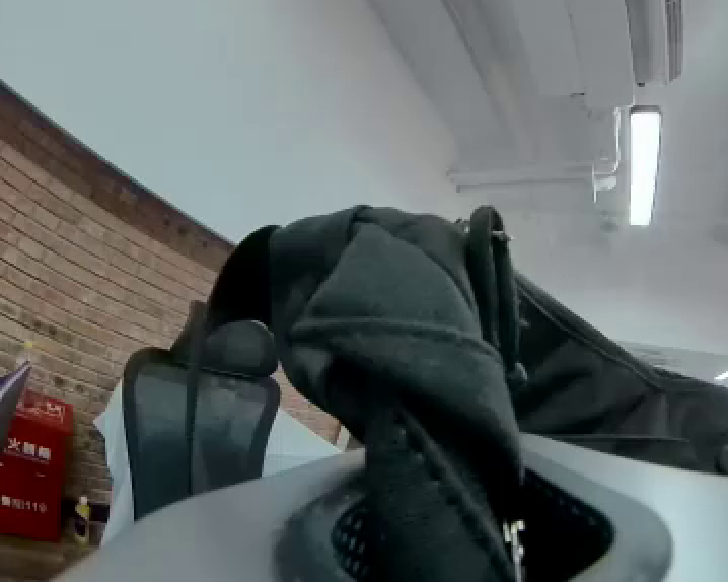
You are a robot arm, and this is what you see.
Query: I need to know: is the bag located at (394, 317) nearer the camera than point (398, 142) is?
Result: yes
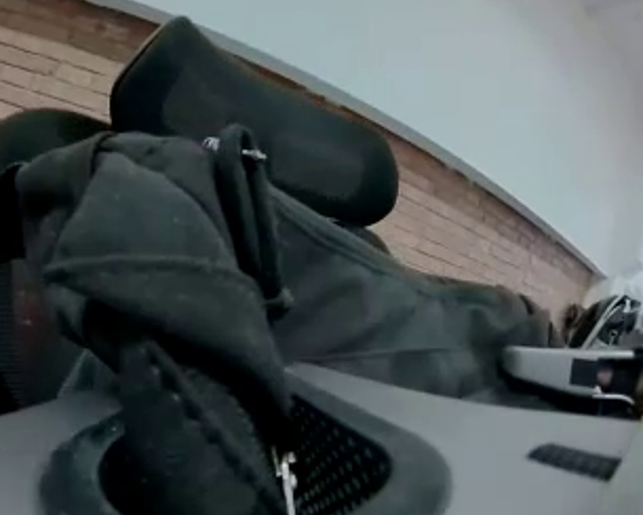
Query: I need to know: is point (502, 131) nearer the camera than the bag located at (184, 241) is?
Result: no
